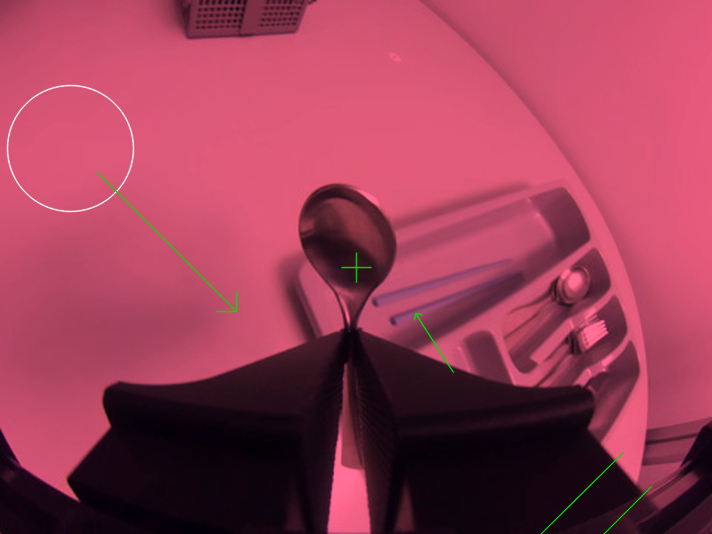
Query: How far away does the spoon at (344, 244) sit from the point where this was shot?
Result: 9.9 cm
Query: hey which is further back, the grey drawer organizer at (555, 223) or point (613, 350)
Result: the grey drawer organizer at (555, 223)
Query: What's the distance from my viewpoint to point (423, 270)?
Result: 28.9 cm
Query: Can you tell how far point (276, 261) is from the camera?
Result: 24.4 cm
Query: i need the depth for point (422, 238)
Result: 25.5 cm
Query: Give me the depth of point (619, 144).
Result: 43.8 cm
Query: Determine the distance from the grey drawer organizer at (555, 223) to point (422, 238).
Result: 24.6 cm
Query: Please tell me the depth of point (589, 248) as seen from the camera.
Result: 32.9 cm
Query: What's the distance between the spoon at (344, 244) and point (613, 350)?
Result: 37.9 cm
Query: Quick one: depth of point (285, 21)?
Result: 32.0 cm
